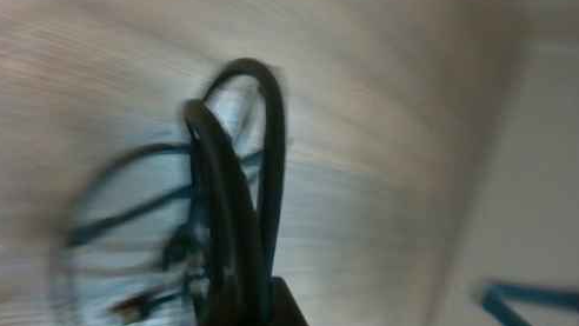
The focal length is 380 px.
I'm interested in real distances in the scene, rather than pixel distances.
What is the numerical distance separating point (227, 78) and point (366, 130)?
225mm

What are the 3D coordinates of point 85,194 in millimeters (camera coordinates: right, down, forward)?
(-125, 20, 224)

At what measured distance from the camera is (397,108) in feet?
1.631

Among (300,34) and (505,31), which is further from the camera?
(505,31)

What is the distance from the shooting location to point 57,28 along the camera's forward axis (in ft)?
0.618

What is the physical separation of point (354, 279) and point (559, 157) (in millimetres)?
578

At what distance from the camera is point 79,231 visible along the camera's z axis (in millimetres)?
227

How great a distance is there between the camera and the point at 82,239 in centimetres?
23.0

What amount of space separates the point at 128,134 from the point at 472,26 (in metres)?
0.568

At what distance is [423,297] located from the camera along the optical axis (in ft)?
2.685

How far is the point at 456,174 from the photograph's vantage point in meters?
0.747

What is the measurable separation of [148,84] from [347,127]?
0.795ft

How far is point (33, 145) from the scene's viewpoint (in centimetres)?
19.4

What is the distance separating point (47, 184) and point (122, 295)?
103 mm

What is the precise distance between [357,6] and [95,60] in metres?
0.262

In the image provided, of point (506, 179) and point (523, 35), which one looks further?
point (506, 179)

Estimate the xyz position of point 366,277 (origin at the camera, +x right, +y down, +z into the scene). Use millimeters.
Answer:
(112, 168, 575)

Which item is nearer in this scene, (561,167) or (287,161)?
(287,161)

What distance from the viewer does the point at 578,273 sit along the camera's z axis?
791 mm

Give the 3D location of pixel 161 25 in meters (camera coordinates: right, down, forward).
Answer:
(-0.080, -0.086, 0.232)

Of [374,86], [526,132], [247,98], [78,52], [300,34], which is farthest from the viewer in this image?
[526,132]

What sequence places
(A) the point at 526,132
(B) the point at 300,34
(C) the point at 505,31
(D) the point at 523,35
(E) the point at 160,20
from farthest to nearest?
(A) the point at 526,132, (D) the point at 523,35, (C) the point at 505,31, (B) the point at 300,34, (E) the point at 160,20

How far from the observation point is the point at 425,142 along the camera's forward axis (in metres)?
0.595
